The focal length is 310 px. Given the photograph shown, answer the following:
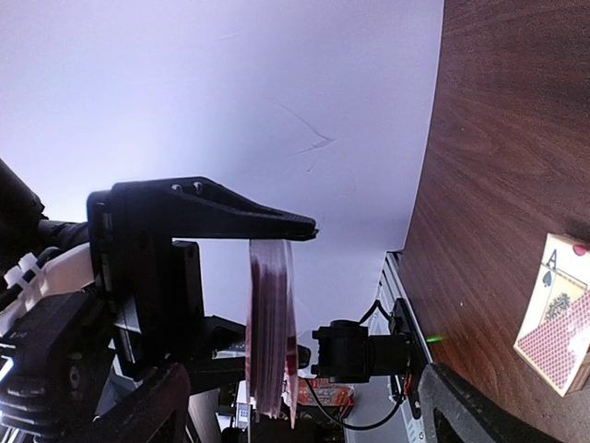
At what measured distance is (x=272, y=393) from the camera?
89mm

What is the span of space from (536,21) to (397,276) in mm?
448

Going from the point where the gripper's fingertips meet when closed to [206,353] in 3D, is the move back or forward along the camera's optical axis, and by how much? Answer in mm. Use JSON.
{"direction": "forward", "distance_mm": 62}

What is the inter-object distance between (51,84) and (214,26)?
36.0 cm

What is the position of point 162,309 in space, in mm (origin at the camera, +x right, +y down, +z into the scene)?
(-70, 46, 144)

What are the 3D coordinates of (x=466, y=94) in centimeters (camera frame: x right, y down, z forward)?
(19.7, -14.7, 31.3)

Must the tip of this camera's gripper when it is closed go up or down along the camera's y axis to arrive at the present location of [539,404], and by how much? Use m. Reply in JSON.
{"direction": "down", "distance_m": 0.086}

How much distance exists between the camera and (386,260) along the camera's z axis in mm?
601

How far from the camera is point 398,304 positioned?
0.487 metres

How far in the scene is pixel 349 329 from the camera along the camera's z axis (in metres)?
0.396

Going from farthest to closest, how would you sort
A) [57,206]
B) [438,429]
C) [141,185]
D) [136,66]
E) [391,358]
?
[57,206], [136,66], [391,358], [141,185], [438,429]

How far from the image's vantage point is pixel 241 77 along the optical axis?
1.487 ft

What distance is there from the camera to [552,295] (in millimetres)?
155

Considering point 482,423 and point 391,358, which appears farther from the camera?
point 391,358

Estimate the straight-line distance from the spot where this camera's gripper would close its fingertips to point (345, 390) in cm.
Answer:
77.9

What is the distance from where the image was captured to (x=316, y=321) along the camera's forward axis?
68.6 cm

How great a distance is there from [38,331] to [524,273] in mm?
302

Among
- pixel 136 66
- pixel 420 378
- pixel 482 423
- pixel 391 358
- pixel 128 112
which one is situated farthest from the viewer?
pixel 128 112

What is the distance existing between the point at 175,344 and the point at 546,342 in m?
0.234

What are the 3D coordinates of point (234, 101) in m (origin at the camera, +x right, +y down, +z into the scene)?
(-0.104, -0.190, 0.472)

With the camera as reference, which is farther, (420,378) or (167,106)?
(167,106)

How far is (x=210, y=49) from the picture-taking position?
1.415ft

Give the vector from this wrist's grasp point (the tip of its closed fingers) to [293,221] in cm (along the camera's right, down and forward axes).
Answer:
(-0.4, -5.4, 3.8)

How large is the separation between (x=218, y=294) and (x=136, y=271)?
0.560 meters

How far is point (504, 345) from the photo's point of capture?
222mm

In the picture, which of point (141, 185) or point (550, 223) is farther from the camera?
point (550, 223)

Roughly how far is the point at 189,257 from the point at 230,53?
387mm
